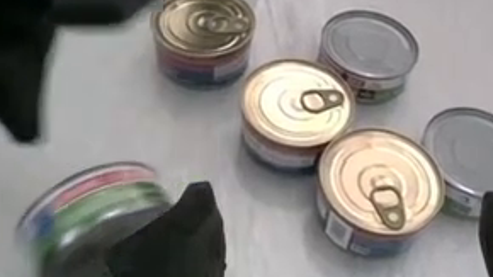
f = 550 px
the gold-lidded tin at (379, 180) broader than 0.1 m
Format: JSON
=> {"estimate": false}
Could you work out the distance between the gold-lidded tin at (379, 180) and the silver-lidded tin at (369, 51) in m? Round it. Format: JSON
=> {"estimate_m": 0.14}
